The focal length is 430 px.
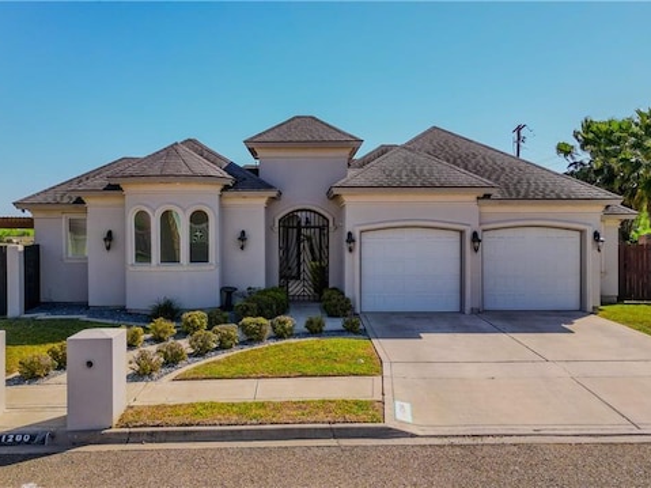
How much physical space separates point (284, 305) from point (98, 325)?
4846mm

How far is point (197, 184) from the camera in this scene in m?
12.0

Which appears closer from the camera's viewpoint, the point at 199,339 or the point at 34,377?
the point at 34,377

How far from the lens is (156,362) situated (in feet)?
24.1

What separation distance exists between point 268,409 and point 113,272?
9445 millimetres

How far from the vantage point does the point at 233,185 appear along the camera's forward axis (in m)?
13.2

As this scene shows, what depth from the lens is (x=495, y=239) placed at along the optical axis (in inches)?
526

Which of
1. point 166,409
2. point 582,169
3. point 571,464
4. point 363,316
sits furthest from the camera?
point 582,169

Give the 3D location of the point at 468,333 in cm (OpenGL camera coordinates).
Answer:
(336, -212, -1036)

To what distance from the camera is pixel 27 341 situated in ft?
30.1

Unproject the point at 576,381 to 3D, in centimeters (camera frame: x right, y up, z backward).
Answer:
(411, -225, -725)

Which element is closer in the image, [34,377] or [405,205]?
[34,377]

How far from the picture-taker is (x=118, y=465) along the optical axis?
4589 mm

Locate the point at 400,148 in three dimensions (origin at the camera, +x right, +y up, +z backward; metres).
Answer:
(2.51, 3.24, -14.75)

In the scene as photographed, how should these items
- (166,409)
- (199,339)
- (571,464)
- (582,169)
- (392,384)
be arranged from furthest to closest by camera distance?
(582,169)
(199,339)
(392,384)
(166,409)
(571,464)

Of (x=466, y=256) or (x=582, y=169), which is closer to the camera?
(x=466, y=256)

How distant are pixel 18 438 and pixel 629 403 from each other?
8183mm

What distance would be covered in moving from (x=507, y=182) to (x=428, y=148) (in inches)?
141

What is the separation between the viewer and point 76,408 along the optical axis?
5.19m

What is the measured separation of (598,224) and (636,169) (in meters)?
10.9

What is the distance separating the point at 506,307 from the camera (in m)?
13.4

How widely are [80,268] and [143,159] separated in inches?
171

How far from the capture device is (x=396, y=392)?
259 inches
